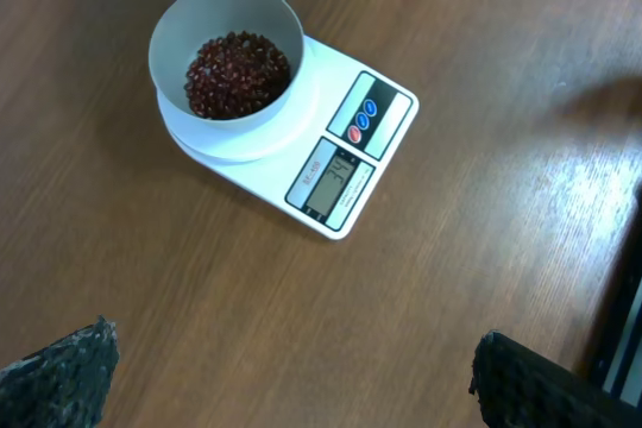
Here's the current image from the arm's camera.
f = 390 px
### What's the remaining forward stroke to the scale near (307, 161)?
Approx. 25.4 cm.

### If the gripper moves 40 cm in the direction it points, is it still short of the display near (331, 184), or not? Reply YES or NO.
NO

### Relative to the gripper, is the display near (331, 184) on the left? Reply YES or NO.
NO

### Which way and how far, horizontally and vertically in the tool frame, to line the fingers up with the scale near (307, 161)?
It's 0.5 cm right and 3.5 cm down in the gripper's frame.

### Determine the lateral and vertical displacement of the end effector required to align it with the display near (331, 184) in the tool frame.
It's 2.6 cm right and 5.3 cm down.

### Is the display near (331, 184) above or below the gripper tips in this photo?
The display near (331, 184) appears above the gripper tips in the photo.

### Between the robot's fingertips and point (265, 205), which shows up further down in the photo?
The robot's fingertips are further down in the photo.

